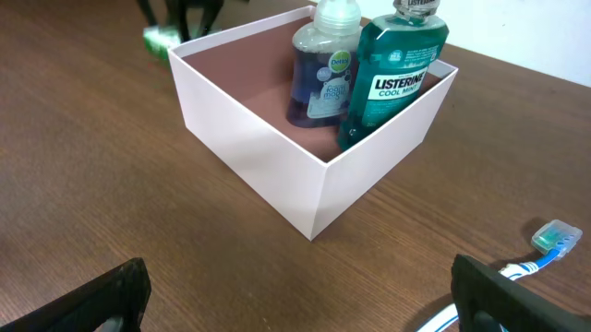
Operator: Which half of the photo would you search to find the teal bottle located at (404, 35), right or left?
(A) left
(B) right
Robot: B
Operator: Compared with the spot now at the image centre, does the teal bottle located at (404, 35) slip out of the picture later or earlier when the camera turns left?
(A) earlier
(B) later
Robot: A
